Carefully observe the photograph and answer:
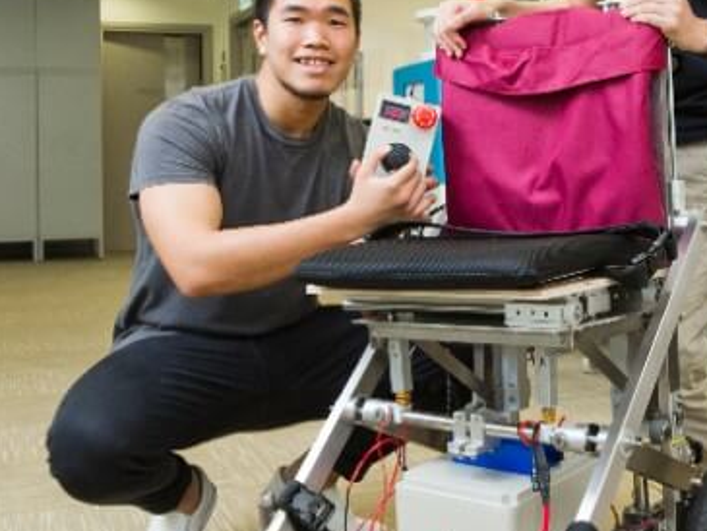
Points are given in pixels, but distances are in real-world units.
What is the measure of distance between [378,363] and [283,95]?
1.60 feet

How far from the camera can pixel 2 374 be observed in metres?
4.44

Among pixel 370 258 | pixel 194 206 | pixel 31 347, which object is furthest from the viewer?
pixel 31 347

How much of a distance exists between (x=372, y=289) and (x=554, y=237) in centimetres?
24

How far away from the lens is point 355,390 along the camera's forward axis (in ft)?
5.44

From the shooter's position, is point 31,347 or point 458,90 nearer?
point 458,90

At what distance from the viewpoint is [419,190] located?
1.59 metres

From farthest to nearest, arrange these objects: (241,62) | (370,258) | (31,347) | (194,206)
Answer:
(241,62)
(31,347)
(194,206)
(370,258)

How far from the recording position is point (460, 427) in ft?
5.02

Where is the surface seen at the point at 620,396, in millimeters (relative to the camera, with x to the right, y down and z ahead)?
(361, 177, 1447)

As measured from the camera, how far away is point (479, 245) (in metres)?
1.40

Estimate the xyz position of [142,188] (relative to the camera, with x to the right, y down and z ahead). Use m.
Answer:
(-0.31, -0.12, 1.73)

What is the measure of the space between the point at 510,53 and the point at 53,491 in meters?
1.69

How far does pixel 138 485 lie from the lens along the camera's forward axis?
184cm

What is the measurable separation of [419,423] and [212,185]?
49 centimetres

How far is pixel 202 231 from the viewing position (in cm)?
164

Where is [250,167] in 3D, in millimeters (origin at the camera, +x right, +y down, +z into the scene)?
(-164, -167, 1861)

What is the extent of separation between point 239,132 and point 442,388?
555 mm

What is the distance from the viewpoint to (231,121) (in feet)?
6.14

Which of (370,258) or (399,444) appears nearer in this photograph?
(370,258)

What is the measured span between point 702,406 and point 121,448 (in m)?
0.93

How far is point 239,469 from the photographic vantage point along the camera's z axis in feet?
9.26

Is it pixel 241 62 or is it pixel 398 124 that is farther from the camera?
pixel 241 62
